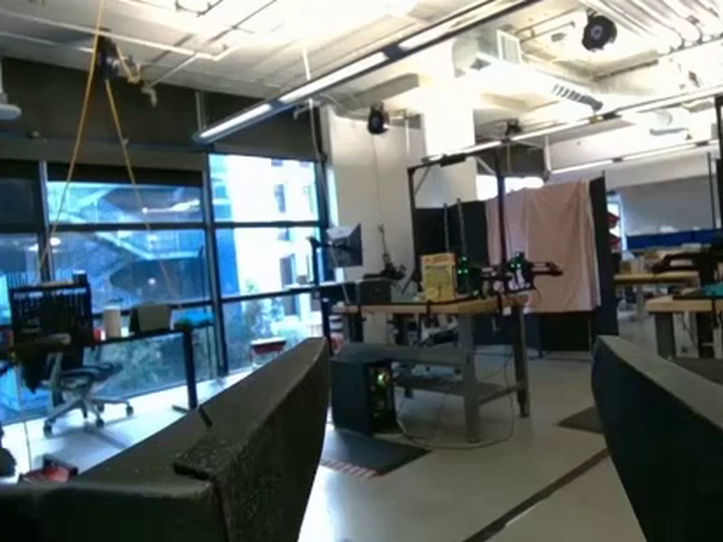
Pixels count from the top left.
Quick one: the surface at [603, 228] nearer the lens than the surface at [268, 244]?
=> yes
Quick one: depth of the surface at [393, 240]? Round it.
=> 5.1 m
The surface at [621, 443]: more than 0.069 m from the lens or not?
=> yes
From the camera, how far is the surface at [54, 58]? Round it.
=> 4.1 m
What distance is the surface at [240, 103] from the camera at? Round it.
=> 5.0 m
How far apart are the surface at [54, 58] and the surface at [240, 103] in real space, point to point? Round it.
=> 1.4 m
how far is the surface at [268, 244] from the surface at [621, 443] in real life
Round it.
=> 5.1 m
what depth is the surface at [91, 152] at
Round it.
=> 4.4 m
